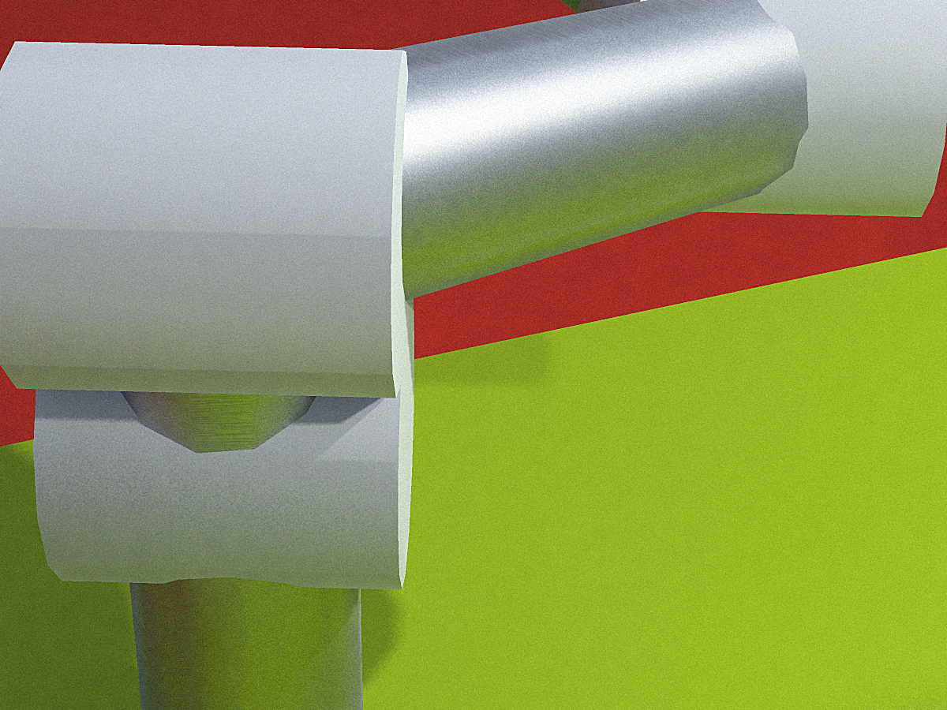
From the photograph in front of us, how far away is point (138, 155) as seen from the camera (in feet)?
1.718

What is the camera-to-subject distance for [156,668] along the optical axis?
654 mm

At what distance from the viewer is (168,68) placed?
0.541 m

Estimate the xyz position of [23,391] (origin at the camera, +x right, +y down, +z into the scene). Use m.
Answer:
(-0.487, 0.040, 2.231)

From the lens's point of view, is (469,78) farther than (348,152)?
Yes

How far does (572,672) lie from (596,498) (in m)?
0.120

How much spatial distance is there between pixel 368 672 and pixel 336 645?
7.17 inches

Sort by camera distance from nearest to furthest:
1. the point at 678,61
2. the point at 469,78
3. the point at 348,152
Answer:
the point at 348,152
the point at 469,78
the point at 678,61

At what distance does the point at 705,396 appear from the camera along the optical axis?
100.6 centimetres

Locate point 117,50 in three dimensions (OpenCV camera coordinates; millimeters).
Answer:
(-95, -81, 550)

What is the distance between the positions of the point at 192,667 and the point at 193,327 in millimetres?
151

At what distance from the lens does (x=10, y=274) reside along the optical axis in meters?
0.527

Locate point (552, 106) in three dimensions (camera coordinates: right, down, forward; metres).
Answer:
(0.023, -0.074, 0.612)

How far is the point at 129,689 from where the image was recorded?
32.35 inches

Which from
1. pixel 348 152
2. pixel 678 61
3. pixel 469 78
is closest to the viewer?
pixel 348 152

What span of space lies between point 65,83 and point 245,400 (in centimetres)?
10.0

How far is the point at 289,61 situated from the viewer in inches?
21.46

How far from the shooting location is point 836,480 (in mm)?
948

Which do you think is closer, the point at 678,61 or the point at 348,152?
the point at 348,152

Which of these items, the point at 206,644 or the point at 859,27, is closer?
the point at 206,644

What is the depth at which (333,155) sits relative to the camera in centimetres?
52.3

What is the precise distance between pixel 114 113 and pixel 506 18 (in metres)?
2.619

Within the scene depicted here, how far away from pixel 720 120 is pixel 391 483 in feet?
0.555
